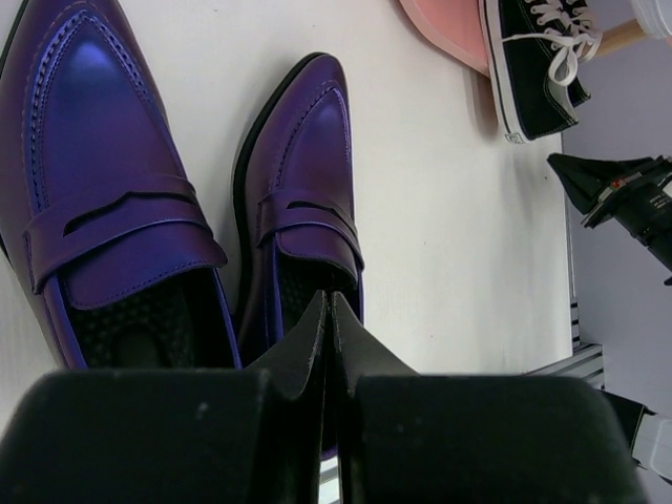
Pixel [66, 41] lies at roughly 20.8cm from the camera.
distance from pixel [546, 223] to pixel [66, 41] is roughly 63.5cm
The range from the camera to pixel [609, 183] is 48.1cm.
Of the pair pixel [82, 72] and pixel [379, 128], the one farther out is pixel [379, 128].
The depth of pixel [546, 223] is 63.8cm.
